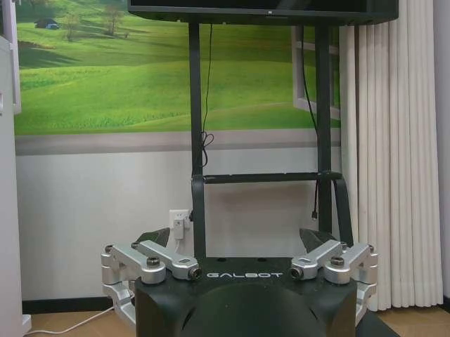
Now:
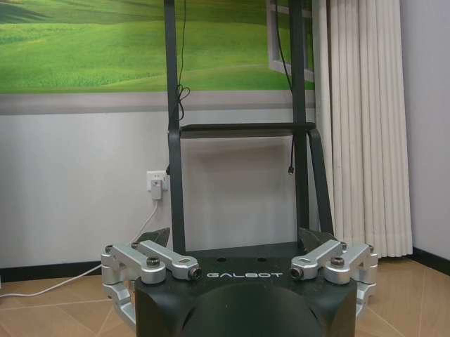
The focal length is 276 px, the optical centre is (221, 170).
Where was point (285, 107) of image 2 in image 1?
[309, 146]
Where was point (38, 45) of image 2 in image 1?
[68, 88]
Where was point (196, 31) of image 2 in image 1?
[220, 70]
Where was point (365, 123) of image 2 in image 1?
[393, 166]
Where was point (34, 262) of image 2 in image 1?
[62, 295]
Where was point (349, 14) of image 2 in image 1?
[378, 54]
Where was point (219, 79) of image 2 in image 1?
[242, 118]
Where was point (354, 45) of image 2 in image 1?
[383, 87]
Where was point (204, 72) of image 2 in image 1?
[228, 111]
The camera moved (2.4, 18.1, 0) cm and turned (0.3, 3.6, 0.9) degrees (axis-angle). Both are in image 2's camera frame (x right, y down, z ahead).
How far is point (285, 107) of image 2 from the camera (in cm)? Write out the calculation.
Match in image 1: (309, 146)
Lens distortion: small
Corrected for the turn = (309, 146) rotated by (-0.3, -3.6, -0.9) degrees = (290, 147)
Parallax in y = 147 - 107 = 40 px
Pixels from centre = 147 - 170 = -23 px
Depth = (focal length * move down - pixels from centre * move ahead) / parallax = (276 * 18.1 - (-23) * 0) / 40 = (4995.6 - 0) / 40 = 4995.6 / 40 = 124.9 cm
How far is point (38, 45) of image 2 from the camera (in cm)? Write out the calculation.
Match in image 1: (68, 88)
Lens distortion: small
Corrected for the turn = (68, 88) rotated by (-0.3, -3.6, -0.9) degrees = (43, 89)
Parallax in y = 89 - 45 = 44 px
Pixels from centre = 89 - 170 = -81 px
Depth = (focal length * move down - pixels from centre * move ahead) / parallax = (276 * 18.1 - (-81) * 0) / 44 = (4995.6 - 0) / 44 = 4995.6 / 44 = 113.5 cm
